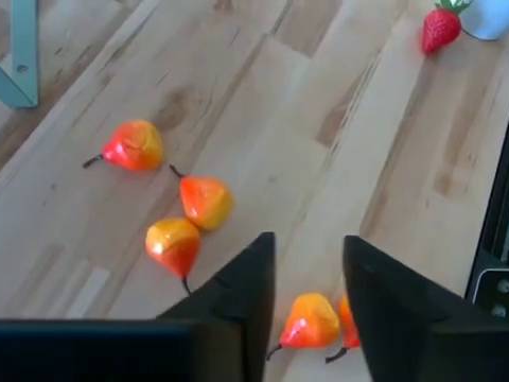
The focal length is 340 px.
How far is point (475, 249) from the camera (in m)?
0.265
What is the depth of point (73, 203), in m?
0.208
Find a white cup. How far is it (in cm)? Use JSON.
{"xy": [490, 17], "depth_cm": 30.5}
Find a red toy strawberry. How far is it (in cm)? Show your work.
Location: (440, 22)
Opposite edges: (424, 20), (459, 31)
Span in the image = sqrt((459 - 424)^2 + (31 - 20)^2) = 37 px
Real span ≈ 3.1 cm
Depth = focal length * real span / span in the image = 340 * 3.1 / 37 = 28.5 cm
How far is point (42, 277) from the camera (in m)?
0.194
